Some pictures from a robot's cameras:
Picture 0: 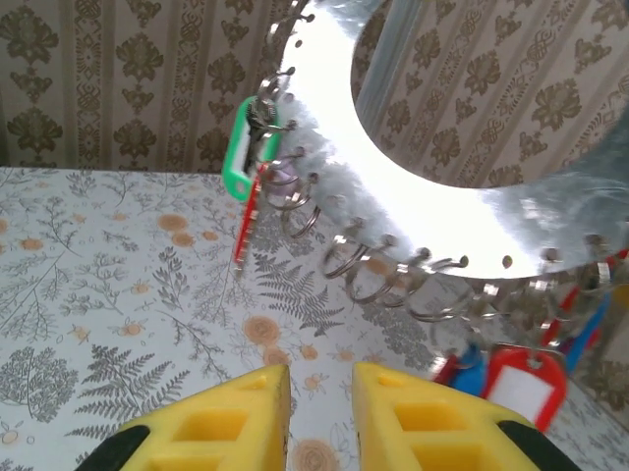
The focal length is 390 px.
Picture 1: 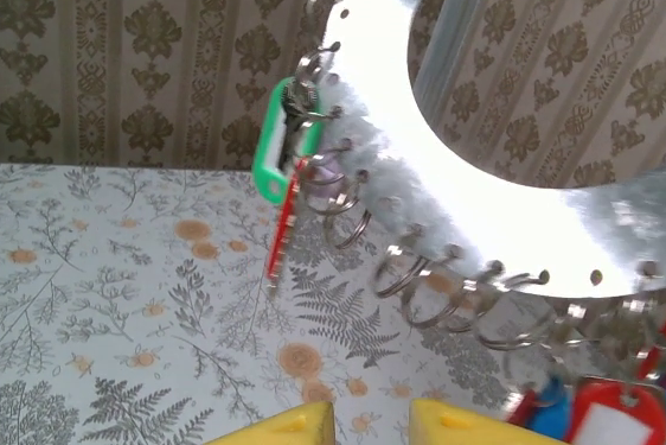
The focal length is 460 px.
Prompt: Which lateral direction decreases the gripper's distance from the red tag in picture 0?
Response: right

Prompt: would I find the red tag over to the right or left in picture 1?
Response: right

